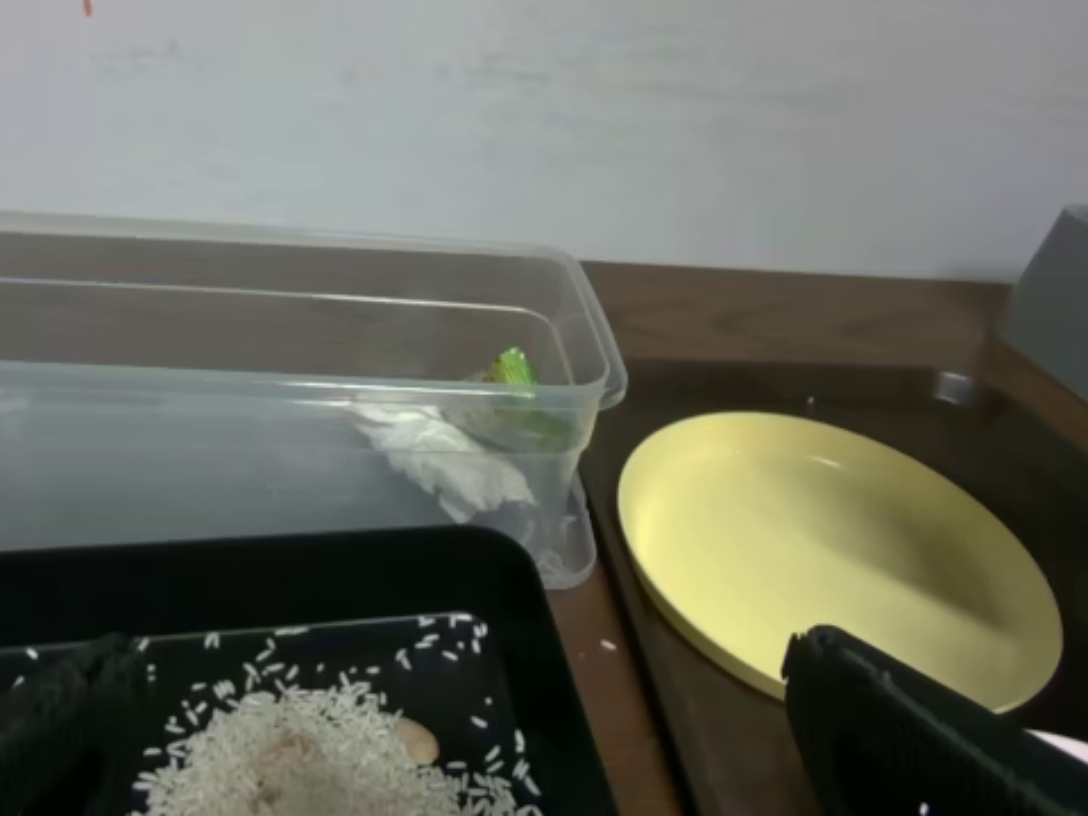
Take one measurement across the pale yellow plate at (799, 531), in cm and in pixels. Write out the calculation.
Real span ≈ 17.6 cm
Edge pixels: (629, 544), (1040, 573)
Span in the image = √((1040 - 629)² + (573 - 544)²) = 412 px
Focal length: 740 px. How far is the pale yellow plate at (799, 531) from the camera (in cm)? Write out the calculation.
Distance = focal length × real span / span in the image = 740 × 17.6 / 412 = 31.6 cm
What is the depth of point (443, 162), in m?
0.552
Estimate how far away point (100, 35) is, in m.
0.487
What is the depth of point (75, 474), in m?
0.270
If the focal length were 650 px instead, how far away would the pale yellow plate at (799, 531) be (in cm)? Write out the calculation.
Distance = focal length × real span / span in the image = 650 × 17.6 / 412 = 27.8 cm
